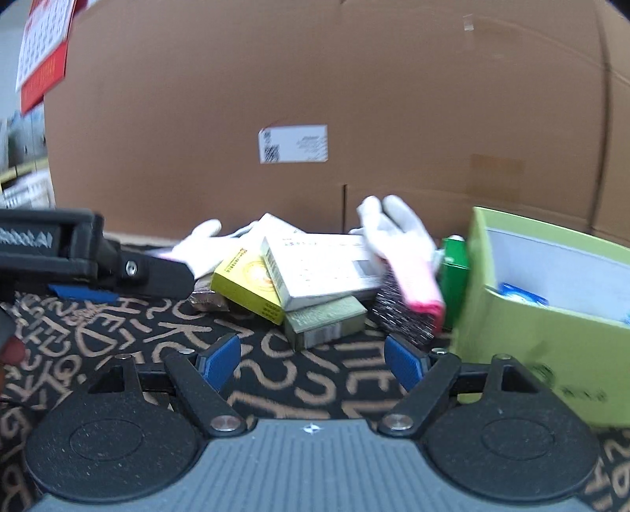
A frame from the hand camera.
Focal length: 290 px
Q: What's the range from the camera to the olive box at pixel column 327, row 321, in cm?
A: approx. 22.0 cm
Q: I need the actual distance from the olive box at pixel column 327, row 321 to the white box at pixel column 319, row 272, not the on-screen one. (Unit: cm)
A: approx. 4.5 cm
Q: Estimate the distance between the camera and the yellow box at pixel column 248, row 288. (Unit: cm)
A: approx. 23.0 cm
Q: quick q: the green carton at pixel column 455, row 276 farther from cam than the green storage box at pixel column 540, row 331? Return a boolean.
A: true
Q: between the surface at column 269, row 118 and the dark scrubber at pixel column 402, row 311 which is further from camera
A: the surface at column 269, row 118
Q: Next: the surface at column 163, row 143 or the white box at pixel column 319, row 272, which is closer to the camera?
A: the white box at pixel column 319, row 272
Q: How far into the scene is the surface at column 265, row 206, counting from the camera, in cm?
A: approx. 36.2 cm
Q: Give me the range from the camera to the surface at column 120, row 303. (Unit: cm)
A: approx. 26.5 cm
